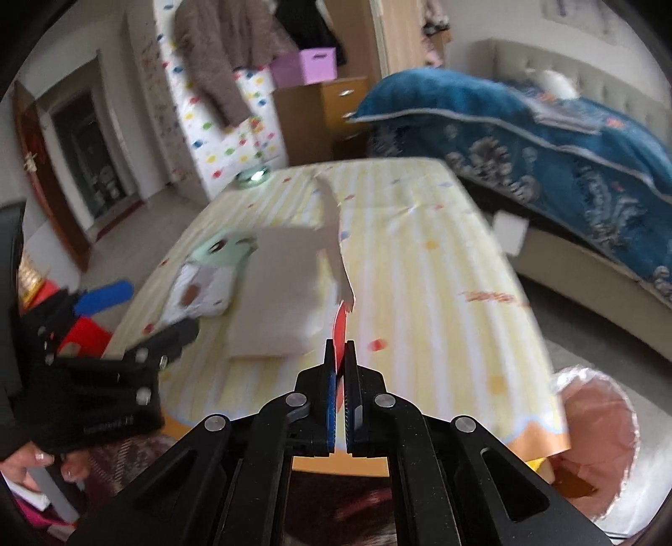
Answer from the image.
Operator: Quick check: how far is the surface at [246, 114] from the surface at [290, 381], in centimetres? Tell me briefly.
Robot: From the surface at [246, 114] to the surface at [290, 381] it is 131.8 centimetres.
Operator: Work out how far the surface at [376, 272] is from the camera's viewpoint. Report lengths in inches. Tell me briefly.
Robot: Measured from the camera, the surface at [376, 272] is 8.5 inches away.
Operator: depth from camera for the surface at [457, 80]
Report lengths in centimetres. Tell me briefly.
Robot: The distance between the lens and the surface at [457, 80] is 35.3 centimetres.
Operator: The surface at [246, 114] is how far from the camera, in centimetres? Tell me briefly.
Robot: The z-distance from the camera to the surface at [246, 114] is 101.3 centimetres.
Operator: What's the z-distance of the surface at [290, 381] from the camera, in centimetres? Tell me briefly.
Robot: In this image, the depth of the surface at [290, 381] is roughly 15.7 centimetres.
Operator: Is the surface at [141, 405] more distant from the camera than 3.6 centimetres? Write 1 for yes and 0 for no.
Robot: 1
